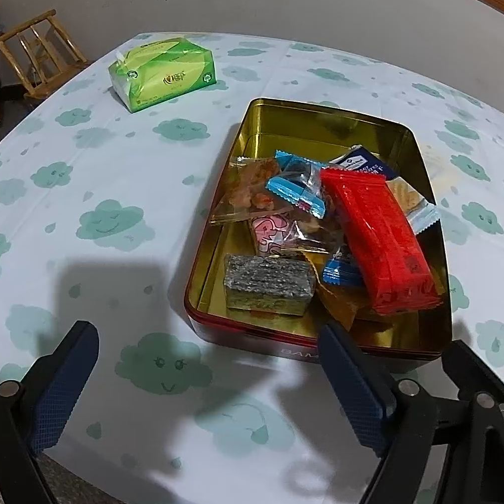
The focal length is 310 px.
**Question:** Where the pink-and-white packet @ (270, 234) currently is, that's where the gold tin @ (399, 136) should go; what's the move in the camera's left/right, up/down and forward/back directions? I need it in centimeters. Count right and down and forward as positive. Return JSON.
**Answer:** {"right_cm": -15.5, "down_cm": 10.4, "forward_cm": -3.9}

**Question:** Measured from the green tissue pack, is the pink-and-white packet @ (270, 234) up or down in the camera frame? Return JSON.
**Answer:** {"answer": "down"}

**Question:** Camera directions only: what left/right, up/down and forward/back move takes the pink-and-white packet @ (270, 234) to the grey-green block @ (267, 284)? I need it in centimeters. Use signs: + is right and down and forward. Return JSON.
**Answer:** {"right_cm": -0.9, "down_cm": 3.2, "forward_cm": -3.5}

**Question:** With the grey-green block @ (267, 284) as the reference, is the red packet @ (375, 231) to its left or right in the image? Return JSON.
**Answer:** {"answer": "right"}

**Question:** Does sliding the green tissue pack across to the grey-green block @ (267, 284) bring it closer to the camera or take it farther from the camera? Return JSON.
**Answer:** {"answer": "closer"}

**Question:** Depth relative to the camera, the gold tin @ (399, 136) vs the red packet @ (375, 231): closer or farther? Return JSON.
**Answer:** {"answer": "farther"}

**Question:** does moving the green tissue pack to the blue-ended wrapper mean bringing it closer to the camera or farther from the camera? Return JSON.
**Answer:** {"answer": "closer"}

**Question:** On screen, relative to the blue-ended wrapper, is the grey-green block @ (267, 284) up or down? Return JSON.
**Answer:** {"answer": "down"}

